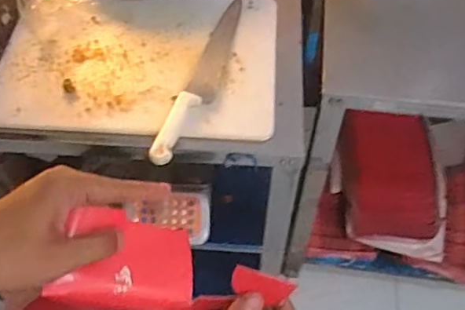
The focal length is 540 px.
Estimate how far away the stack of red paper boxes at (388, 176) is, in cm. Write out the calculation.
Endpoints: (390, 113), (391, 252)
True size ≈ 36.2 cm
Size in pixels = sqrt((391 - 390)^2 + (252 - 113)^2) = 139 px
Distance from the camera = focal length * true size / size in pixels = 540 * 36.2 / 139 = 140.6 cm
